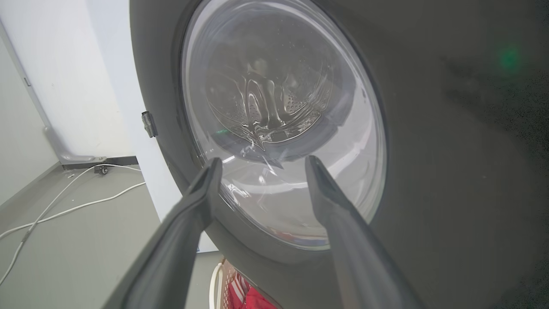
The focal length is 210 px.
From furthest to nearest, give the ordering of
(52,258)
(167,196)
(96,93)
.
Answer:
(96,93), (52,258), (167,196)

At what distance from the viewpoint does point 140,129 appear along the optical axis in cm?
41.2

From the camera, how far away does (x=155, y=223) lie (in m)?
0.746

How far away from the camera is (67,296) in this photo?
0.533 m

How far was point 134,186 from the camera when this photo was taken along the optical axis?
3.095 ft

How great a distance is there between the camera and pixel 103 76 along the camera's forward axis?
0.874 m

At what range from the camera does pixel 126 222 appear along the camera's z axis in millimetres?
763

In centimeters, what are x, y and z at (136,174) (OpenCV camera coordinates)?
(-67.6, 13.1, 102.9)

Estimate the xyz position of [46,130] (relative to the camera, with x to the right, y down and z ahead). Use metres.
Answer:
(-1.048, -0.080, 0.925)

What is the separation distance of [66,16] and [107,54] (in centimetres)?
73.3

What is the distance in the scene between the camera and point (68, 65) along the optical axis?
2.731 ft

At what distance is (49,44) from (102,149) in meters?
0.490

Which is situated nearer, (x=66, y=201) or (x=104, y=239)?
(x=104, y=239)

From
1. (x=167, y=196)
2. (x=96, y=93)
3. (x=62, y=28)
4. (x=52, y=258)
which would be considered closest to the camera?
(x=167, y=196)

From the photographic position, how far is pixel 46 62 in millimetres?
814

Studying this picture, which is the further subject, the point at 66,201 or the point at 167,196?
the point at 66,201

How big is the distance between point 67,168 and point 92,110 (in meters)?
0.369

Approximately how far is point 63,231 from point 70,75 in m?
0.631

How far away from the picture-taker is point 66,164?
3.327ft

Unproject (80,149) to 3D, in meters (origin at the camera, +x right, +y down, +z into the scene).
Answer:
(-0.954, 0.008, 1.008)

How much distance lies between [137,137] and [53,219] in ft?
2.442

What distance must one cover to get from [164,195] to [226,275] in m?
0.238

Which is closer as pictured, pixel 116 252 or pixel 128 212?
pixel 116 252
